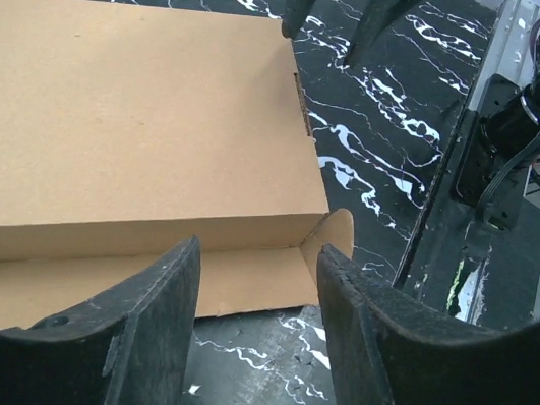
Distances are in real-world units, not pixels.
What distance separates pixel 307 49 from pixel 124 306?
1.282 feet

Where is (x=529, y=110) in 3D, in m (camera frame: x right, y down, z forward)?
(0.240, -0.085, 0.370)

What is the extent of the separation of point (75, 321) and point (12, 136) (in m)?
0.207

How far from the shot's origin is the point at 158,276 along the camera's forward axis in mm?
105

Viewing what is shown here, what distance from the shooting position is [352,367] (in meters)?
0.084

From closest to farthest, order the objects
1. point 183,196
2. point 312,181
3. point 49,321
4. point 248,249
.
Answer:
1. point 49,321
2. point 183,196
3. point 312,181
4. point 248,249

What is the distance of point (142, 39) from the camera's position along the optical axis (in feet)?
0.952

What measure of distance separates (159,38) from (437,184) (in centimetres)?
28.4

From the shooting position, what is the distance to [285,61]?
1.038 feet

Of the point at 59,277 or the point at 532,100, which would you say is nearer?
the point at 59,277

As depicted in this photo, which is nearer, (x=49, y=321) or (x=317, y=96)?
(x=49, y=321)

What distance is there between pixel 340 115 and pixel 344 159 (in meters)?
0.050

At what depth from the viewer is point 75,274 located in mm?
261

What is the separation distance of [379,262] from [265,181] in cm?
13.4

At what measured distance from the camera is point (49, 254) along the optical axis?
0.254 metres

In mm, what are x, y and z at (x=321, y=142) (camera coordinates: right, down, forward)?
(48, -55, 373)

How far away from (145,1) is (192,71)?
16.1 cm

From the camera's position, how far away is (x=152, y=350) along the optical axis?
81 mm

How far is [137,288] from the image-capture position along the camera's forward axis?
0.315 feet

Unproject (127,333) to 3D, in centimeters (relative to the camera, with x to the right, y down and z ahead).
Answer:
(-2.5, 2.3, 6.9)

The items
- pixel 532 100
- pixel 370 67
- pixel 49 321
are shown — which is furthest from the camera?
pixel 370 67

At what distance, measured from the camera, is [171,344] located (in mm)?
99
